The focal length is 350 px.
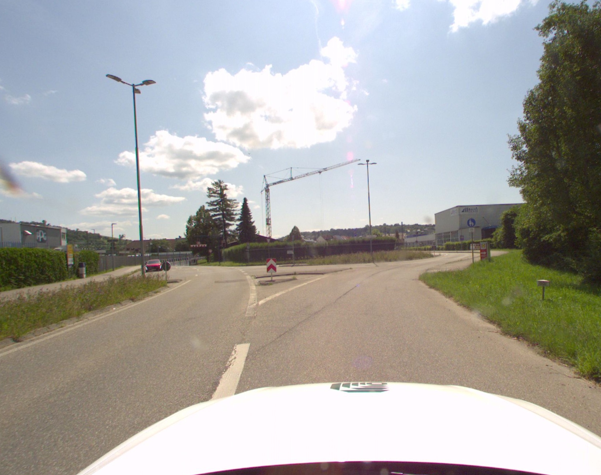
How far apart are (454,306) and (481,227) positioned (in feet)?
224

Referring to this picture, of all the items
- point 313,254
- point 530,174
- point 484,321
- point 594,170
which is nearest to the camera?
point 484,321

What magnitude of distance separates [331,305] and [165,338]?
466 centimetres

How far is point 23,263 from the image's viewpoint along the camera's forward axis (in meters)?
25.0

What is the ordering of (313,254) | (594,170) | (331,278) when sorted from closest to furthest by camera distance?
(594,170), (331,278), (313,254)

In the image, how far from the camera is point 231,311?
973 cm

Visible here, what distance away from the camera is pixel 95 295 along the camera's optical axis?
1105 centimetres

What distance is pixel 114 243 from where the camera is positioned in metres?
52.0

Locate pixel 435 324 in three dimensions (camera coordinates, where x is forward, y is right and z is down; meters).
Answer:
(6.77, 2.81, 1.78)

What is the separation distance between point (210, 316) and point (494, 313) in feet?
21.9

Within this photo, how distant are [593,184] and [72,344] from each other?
50.7ft

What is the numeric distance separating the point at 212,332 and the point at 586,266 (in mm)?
13553

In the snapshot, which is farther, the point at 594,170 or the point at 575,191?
the point at 594,170

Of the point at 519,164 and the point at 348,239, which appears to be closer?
the point at 519,164

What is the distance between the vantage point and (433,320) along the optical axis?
7075mm

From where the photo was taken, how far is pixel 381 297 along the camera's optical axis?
436 inches

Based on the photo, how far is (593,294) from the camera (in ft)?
29.4

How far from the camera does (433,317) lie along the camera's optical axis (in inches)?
289

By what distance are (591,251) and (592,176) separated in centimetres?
310

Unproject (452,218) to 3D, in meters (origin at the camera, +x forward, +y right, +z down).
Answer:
(72.26, 33.58, -4.15)

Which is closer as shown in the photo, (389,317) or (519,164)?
(389,317)

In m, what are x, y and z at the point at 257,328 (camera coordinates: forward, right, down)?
(7.22, -0.82, 1.83)

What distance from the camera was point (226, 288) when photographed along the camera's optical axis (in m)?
17.6
